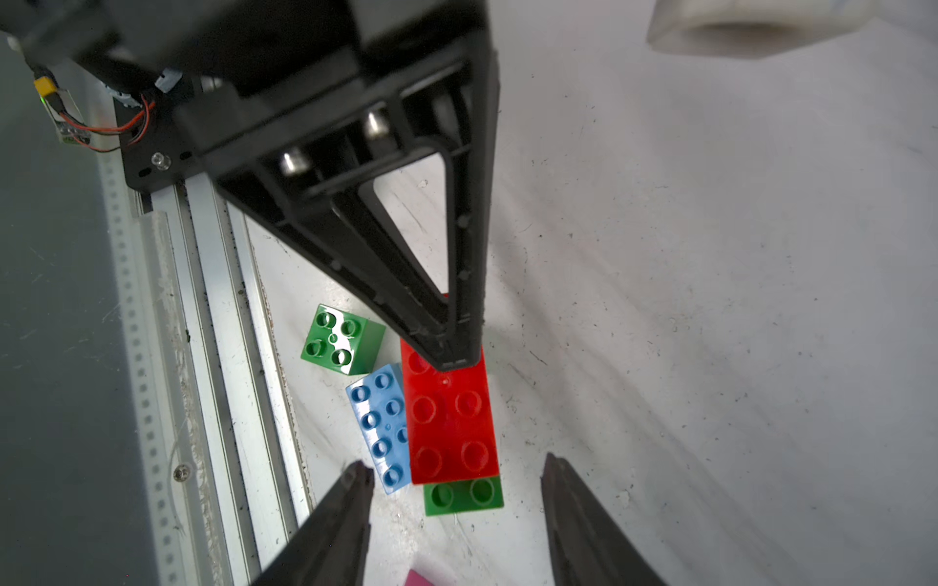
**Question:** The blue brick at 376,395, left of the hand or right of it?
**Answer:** The answer is left.

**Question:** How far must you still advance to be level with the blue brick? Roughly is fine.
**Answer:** Around 0.09 m forward.

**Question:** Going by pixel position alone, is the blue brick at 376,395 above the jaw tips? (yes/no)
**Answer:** Yes.

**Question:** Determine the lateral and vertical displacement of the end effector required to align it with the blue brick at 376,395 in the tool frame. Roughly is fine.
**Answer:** It's 0.05 m left and 0.05 m down in the gripper's frame.

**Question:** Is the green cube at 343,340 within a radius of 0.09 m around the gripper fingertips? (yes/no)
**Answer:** No

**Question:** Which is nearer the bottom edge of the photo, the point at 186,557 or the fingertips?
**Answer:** The point at 186,557 is nearer the bottom of the photo than the fingertips.

